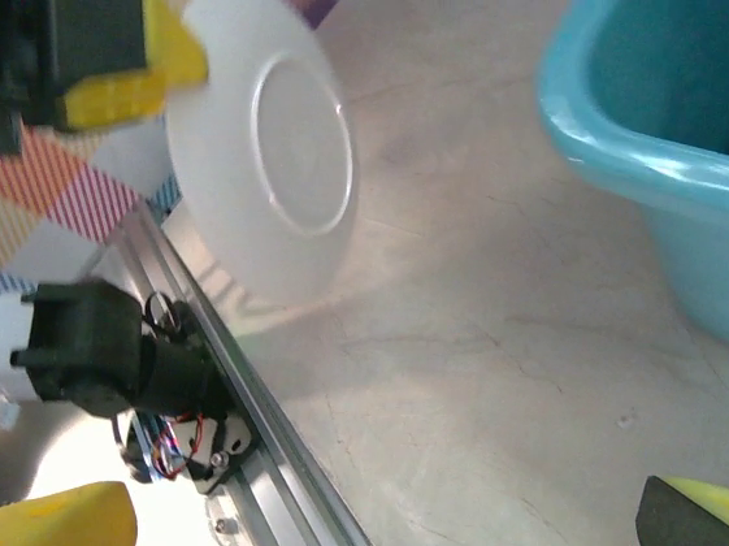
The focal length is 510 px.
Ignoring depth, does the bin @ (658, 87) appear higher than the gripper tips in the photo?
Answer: Yes.
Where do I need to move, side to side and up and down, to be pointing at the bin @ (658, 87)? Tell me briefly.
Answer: Move the gripper 10.2 centimetres to the right and 6.5 centimetres up.
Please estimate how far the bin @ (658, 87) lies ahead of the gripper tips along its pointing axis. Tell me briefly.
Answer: The bin @ (658, 87) is 13.9 centimetres ahead.
